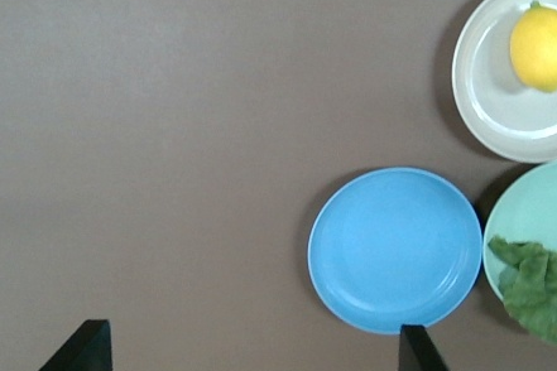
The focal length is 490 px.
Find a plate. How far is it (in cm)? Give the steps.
Position in the image: (397, 236)
Edge pixels: (308, 250), (481, 250)
Span in pixels = 481 - 308 = 173 px
True span ≈ 19.7 cm
Depth = focal length × true span / span in pixels = 490 × 19.7 / 173 = 55.8 cm
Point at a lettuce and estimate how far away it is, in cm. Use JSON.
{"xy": [548, 295], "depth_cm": 56.6}
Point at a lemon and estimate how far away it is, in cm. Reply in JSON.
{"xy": [545, 37], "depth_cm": 47.1}
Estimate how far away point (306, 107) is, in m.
0.55
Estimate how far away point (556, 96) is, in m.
0.53
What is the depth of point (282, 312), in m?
0.59
